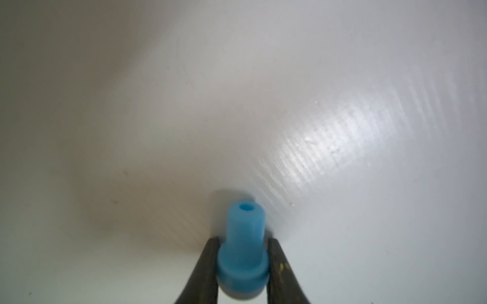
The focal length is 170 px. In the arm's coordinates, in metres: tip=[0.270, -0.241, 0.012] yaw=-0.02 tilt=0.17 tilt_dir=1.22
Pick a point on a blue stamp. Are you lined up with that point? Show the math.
Blue stamp: pixel (241, 260)
Spot straight below the gripper: (242, 247)
Error right in the image ≈ -0.001 m
Error up in the image ≈ 0.012 m (as if seen from straight overhead; perspective puts the point's pixel below the landing spot)
Image right, in the arm's axes = (cos(yaw), sin(yaw)) = (cos(-0.02), sin(-0.02)) = (1.000, -0.020)
Image up, in the arm's axes = (-sin(yaw), cos(yaw)) = (0.020, 1.000)
Move = error right × image right + error up × image up = -0.001 × (1.000, -0.020) + 0.012 × (0.020, 1.000) = (-0.001, 0.012) m
Target = tip + move = (0.270, -0.241) + (-0.001, 0.012) = (0.269, -0.229) m
Distance to move = √((-0.001)² + 0.012²) = 0.012 m
Lined up (within 0.02 m)? 0.012 < 0.02, so yes
